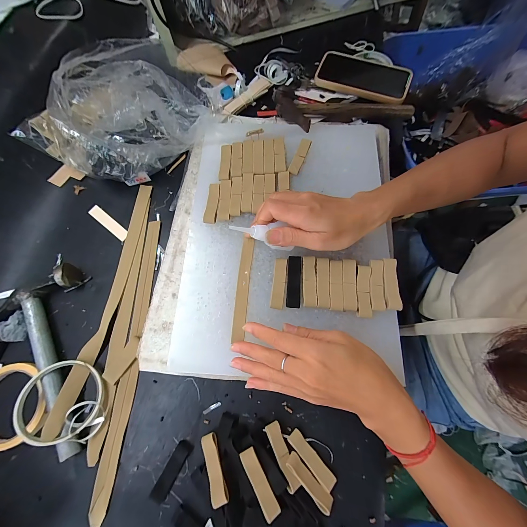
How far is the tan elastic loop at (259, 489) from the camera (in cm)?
24.0
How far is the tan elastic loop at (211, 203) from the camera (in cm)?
31.8
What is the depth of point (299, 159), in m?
0.335
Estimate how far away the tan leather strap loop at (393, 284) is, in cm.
27.5
